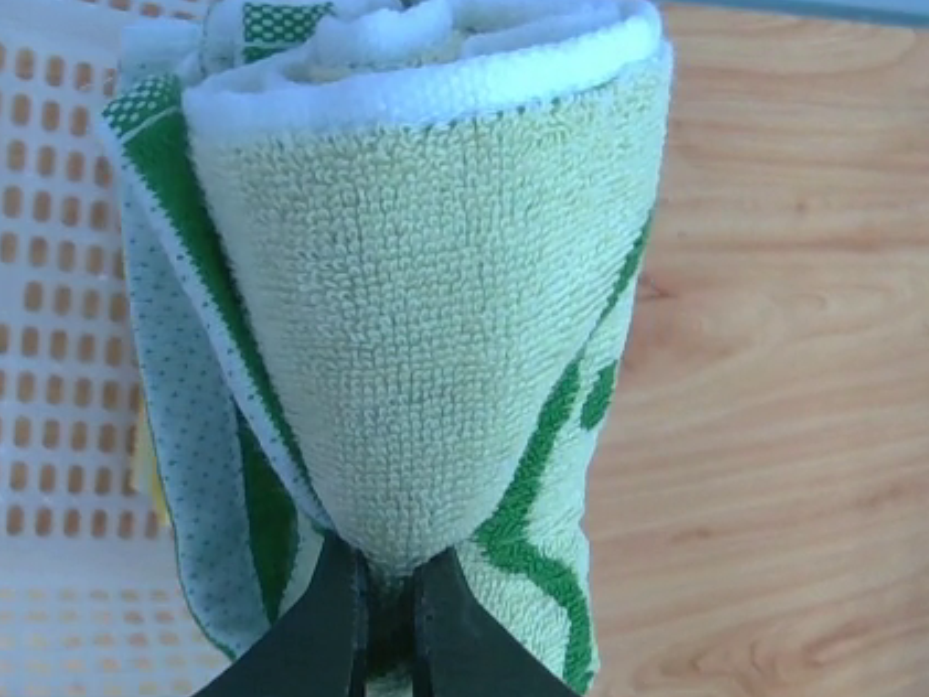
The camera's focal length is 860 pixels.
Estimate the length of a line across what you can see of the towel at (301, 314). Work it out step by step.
True size ≈ 7.5 cm
Edges: (130, 298), (620, 345)
Size in the image = sqrt((620 - 130)^2 + (345 - 298)^2) = 492 px
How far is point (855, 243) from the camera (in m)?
0.469
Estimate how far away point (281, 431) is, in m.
0.115
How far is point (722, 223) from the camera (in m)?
0.430
